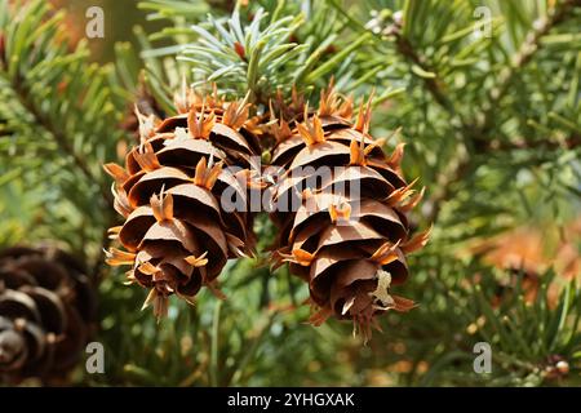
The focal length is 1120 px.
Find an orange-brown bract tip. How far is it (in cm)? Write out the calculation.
Position in the image: (200, 121)
Opposite edges: (199, 138), (204, 100)
Span in the image = √((204 − 199)² + (138 − 100)²) = 38 px
Physical span ≈ 1.0 cm
Depth = focal length × physical span ÷ span in the image = 1120 × 1.0 ÷ 38 = 29.5 cm
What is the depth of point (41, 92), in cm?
37.2
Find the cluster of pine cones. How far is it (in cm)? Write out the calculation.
Position in the image: (301, 198)
Opposite edges: (107, 172), (428, 231)
Span in the image = √((428 − 107)² + (231 − 172)²) = 326 px
Physical span ≈ 8.3 cm
Depth = focal length × physical span ÷ span in the image = 1120 × 8.3 ÷ 326 = 28.5 cm
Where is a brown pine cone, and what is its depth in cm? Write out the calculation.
Position in the image: (342, 213)
Opposite edges: (322, 94), (368, 334)
Span in the image = √((368 − 322)² + (334 − 94)²) = 244 px
Physical span ≈ 6.2 cm
Depth = focal length × physical span ÷ span in the image = 1120 × 6.2 ÷ 244 = 28.5 cm
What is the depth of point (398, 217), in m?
0.289
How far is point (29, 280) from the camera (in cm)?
38.0
